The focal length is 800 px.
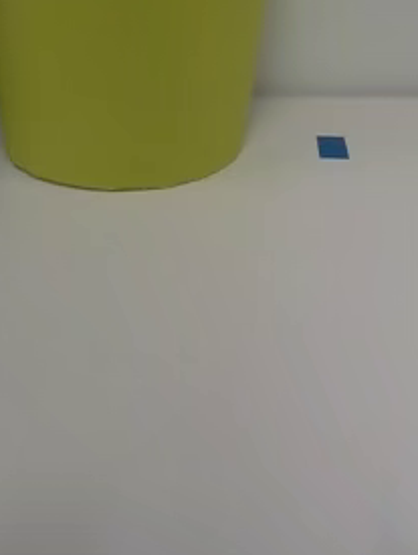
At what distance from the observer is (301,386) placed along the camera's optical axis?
0.314 meters

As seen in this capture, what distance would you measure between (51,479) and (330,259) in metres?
0.185

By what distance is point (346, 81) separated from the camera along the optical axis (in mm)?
606

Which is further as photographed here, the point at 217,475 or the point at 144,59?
the point at 144,59

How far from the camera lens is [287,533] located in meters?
0.253

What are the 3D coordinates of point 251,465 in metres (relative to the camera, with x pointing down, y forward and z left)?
(0.064, 0.278, -0.014)

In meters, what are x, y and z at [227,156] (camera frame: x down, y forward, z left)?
(-0.076, 0.488, -0.011)

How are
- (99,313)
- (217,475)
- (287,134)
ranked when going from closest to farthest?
(217,475)
(99,313)
(287,134)

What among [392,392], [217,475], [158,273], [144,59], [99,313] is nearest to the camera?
[217,475]

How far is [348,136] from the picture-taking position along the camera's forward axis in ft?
1.763

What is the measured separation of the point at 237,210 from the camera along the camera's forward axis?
0.440 metres

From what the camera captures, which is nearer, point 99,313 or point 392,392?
point 392,392

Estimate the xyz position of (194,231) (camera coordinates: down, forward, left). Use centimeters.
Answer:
(-2.5, 41.9, 0.7)

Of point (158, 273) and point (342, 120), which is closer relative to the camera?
point (158, 273)

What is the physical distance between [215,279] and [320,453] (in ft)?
0.393

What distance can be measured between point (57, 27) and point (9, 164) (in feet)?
0.380

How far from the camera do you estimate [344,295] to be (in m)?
0.369

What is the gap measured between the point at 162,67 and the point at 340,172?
0.134 metres

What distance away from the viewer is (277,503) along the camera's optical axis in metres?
0.263

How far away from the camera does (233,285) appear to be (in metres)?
0.375

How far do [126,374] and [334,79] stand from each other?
36.9cm

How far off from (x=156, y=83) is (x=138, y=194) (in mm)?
67

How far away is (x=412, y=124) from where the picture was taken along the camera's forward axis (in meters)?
0.558
